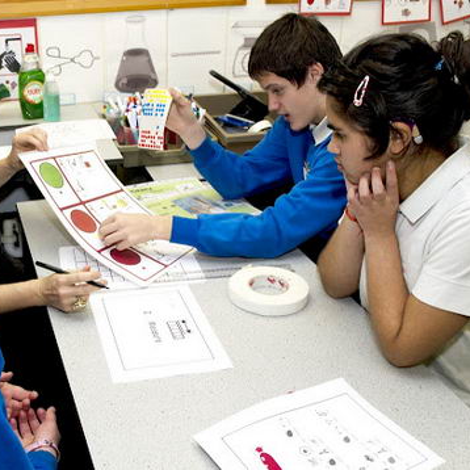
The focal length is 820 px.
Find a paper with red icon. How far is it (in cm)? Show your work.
Position in the image: (96, 205)
Edge pixels: (41, 152), (160, 273)
Apparent span = sqrt((160 - 41)**2 + (273 - 152)**2) = 170 px
Real span ~ 31.8 cm
Depth = focal length * real span / apparent span = 820 * 31.8 / 170 = 153.4 cm
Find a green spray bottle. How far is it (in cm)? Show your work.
Position in the image: (30, 85)
Edge pixels: (30, 45), (32, 118)
Apparent span = sqrt((32 - 30)**2 + (118 - 45)**2) = 73 px
Real span ~ 19.2 cm
Depth = focal length * real span / apparent span = 820 * 19.2 / 73 = 215.7 cm
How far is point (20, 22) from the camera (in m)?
2.208
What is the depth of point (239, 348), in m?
1.249
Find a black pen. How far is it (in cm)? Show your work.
Position in the image: (64, 272)
Edge pixels: (34, 261), (109, 288)
Apparent span = sqrt((109 - 34)**2 + (288 - 261)**2) = 80 px
Real span ~ 13.3 cm
Depth = focal length * real span / apparent span = 820 * 13.3 / 80 = 136.3 cm
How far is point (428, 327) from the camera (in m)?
1.161
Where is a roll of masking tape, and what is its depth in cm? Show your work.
Position in the image: (268, 290)
Edge pixels: (230, 286), (309, 296)
Apparent span = sqrt((309 - 230)**2 + (296 - 286)**2) = 80 px
Real span ~ 13.2 cm
Depth = focal length * real span / apparent span = 820 * 13.2 / 80 = 135.3 cm
